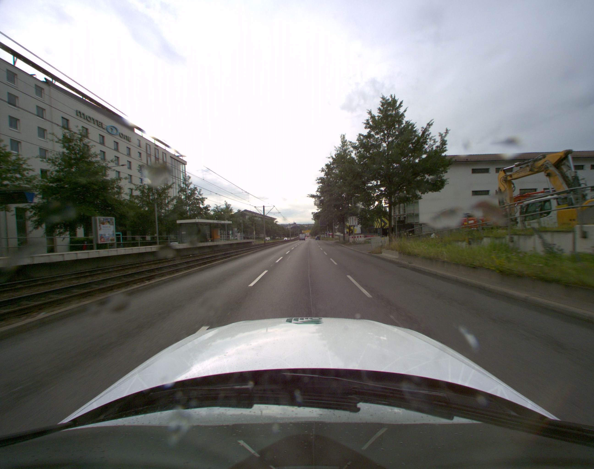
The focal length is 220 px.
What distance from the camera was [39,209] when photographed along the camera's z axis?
22.9m

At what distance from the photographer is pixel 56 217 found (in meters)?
21.8

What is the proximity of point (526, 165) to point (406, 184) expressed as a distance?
25.6ft

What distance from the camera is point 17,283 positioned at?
8.90 metres

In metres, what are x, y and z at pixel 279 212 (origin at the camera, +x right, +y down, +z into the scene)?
(-3.99, -3.81, 41.76)

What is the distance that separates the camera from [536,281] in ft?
16.9

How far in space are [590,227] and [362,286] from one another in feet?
19.7

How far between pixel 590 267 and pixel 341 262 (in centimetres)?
835

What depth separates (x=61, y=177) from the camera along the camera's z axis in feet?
77.1

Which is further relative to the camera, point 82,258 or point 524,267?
point 82,258

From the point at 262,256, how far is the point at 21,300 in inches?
418

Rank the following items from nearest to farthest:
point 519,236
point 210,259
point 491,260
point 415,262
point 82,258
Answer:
point 491,260
point 519,236
point 415,262
point 82,258
point 210,259

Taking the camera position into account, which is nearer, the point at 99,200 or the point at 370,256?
the point at 370,256

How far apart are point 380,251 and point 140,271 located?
1490 centimetres

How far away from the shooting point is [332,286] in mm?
6441

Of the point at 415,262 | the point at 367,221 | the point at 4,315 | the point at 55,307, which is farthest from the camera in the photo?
the point at 367,221

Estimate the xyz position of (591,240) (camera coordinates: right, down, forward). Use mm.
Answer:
(7472, 191, 5728)

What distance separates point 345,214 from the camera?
3890 cm

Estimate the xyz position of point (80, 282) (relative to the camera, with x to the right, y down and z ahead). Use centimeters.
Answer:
(-877, 195, 882)

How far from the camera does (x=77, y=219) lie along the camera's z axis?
22.6m

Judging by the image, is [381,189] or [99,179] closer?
[381,189]

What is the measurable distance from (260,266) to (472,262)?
8.54 meters

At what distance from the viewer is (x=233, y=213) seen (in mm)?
68923
